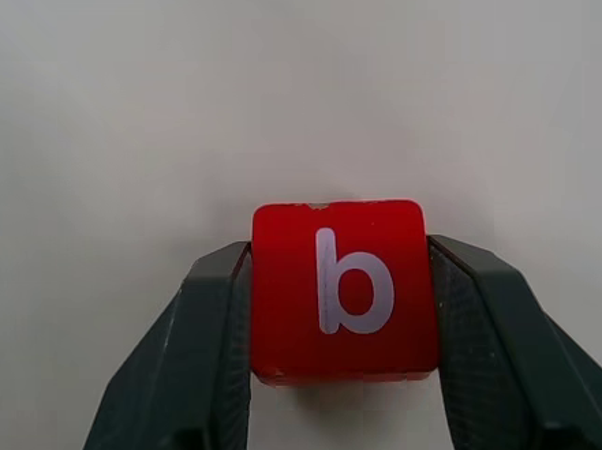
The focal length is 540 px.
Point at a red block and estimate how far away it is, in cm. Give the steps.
Pixel: (341, 274)
Endpoints: (339, 203), (345, 378)
Size in pixels = √((345 − 339)² + (378 − 203)²) = 175 px
True size ≈ 3.0 cm
Depth = focal length × true size ÷ size in pixels = 540 × 3.0 ÷ 175 = 9.3 cm
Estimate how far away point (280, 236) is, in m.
0.097
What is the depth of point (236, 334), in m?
0.073
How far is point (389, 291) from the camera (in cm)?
9.2
